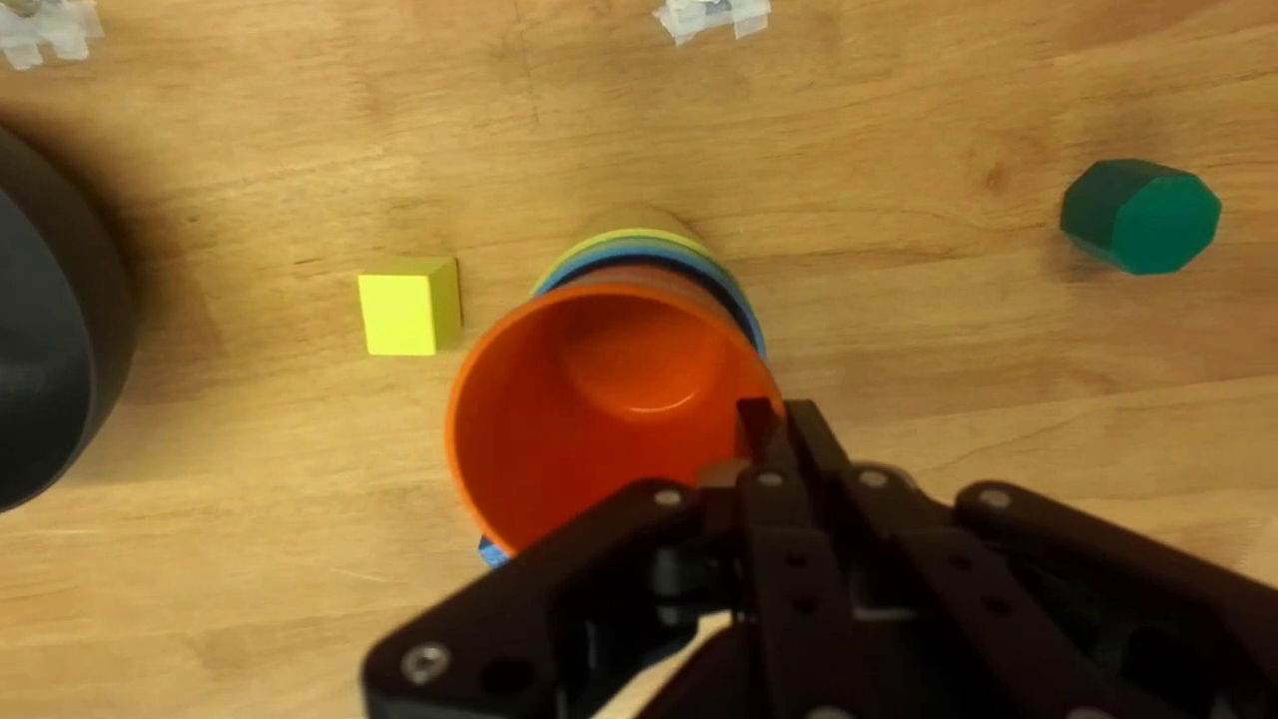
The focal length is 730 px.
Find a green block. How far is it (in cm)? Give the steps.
Pixel: (1143, 218)
Edges: (1121, 269), (1157, 162)
Size in pixels = sqrt((1157 - 1121)^2 + (269 - 162)^2) = 113 px
Real size ≈ 4.1 cm
Depth = focal length * real size / size in pixels = 730 * 4.1 / 113 = 26.5 cm
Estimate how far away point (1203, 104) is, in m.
0.289
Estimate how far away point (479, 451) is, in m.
0.189
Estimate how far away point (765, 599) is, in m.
0.089
